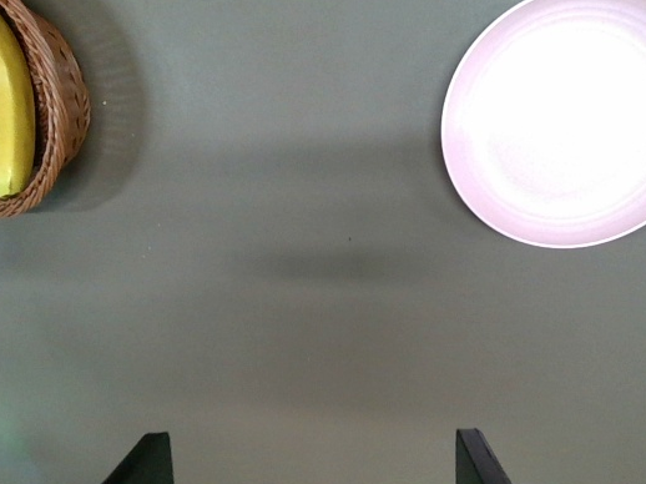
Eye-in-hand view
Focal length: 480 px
Prompt: the depth at pixel [602, 242]? No need to be exact. Tell me briefly.
Response: The camera is 40 cm from pixel [602, 242].

Prompt: Is it more than 30 cm from the camera to pixel [510, 300]? (yes/no)
Response: yes

Prompt: Could you estimate how far pixel [351, 10] is from the camera? No need to be exact. Tell me briefly.
Response: The camera is 41 cm from pixel [351, 10].

Prompt: Tell me the distance from the camera to pixel [597, 438]. No need to be exact. Tell me briefly.
Response: 45 cm or so.

